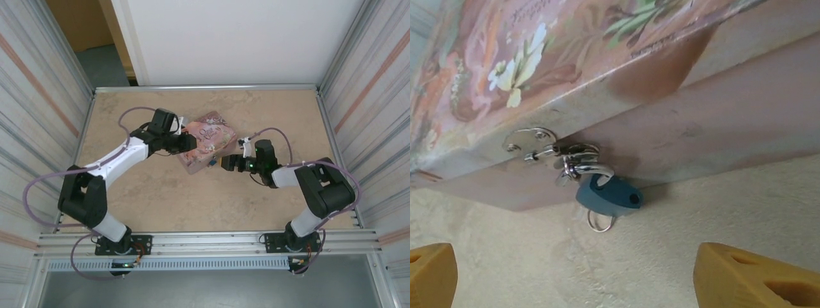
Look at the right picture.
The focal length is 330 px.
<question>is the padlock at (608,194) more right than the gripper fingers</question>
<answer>yep</answer>
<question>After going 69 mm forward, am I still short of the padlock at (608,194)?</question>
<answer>nope</answer>
